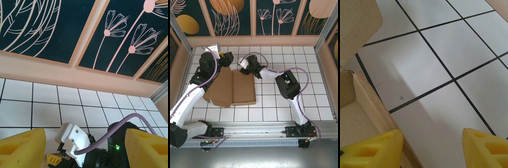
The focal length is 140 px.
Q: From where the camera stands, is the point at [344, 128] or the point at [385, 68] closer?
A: The point at [344, 128].
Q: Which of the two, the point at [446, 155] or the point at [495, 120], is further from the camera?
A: The point at [495, 120].
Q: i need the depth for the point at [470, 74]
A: 20.2 cm.
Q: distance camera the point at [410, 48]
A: 20.3 cm.
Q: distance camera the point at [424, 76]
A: 18.6 cm.
